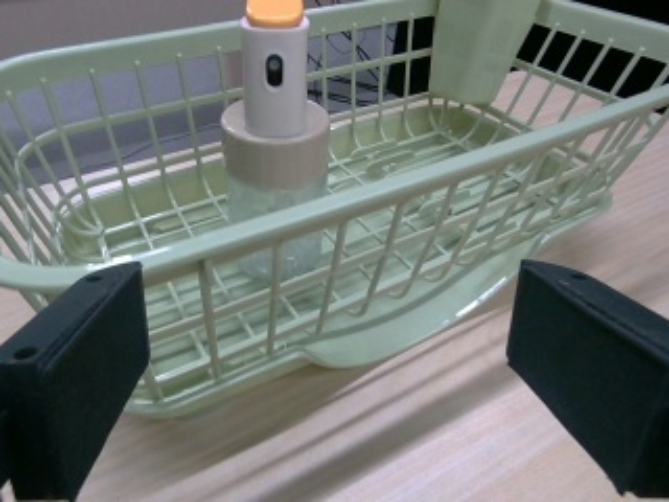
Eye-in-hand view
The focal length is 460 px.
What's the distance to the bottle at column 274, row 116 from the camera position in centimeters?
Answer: The depth of the bottle at column 274, row 116 is 21.9 cm.
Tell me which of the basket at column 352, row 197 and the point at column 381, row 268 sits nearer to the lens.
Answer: Of the basket at column 352, row 197 and the point at column 381, row 268, the lower depth value goes to the basket at column 352, row 197.
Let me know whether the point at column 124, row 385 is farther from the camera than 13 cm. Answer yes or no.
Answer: no
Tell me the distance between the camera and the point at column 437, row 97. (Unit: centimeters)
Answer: Along the camera's viewing axis, the point at column 437, row 97 is 42.5 cm out.
